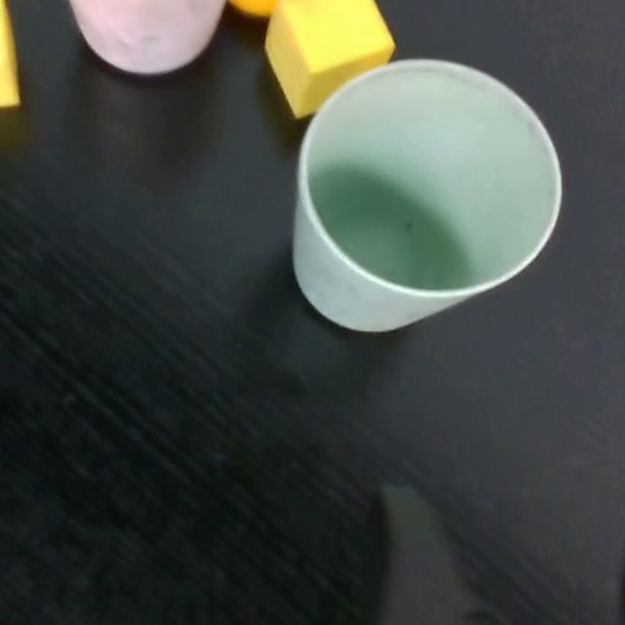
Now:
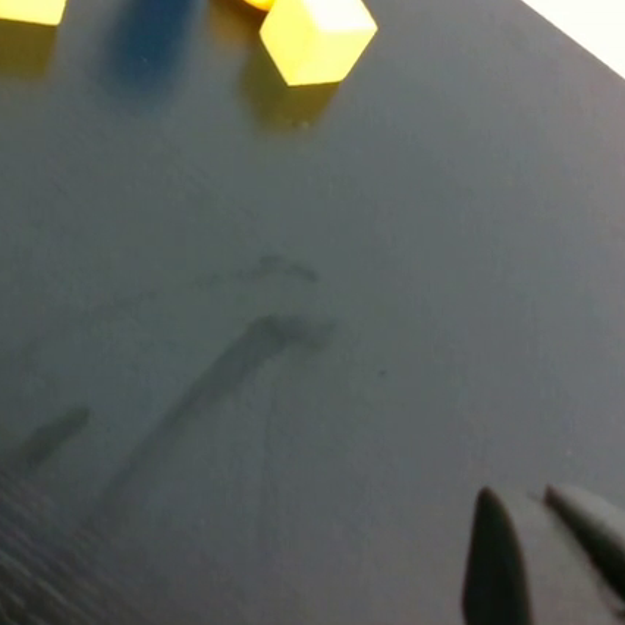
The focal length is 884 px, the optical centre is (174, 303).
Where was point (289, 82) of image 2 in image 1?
[297, 114]
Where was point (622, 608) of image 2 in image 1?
on the gripper
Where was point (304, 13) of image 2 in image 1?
[298, 42]
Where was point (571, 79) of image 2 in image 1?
out of view
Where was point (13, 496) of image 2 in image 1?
out of view
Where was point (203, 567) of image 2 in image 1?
out of view
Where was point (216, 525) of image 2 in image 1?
out of view
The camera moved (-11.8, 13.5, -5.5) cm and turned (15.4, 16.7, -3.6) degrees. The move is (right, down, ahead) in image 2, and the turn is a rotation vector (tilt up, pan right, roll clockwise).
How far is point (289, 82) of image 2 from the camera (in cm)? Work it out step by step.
Same point in image 1: (297, 114)
Lens distortion: small
With the camera's turn undone = (297, 114) rotated by (-15.4, -16.7, 3.6) degrees = (40, 356)
Disparity in y = 356 − 82 = 274 px
Pixels from centre = 356 − 303 = 53 px
Depth = (focal length × move down − pixels from centre × move ahead) ÷ disparity = (884 × 13.5 − 53 × (-5.5)) ÷ 274 = (11934 − (-291.5)) ÷ 274 = 12225.5 ÷ 274 = 44.6 cm
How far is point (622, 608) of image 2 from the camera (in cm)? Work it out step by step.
Same point in image 1: it moves with the camera, so can't triangulate
Estimated depth ≈ 8.3 cm
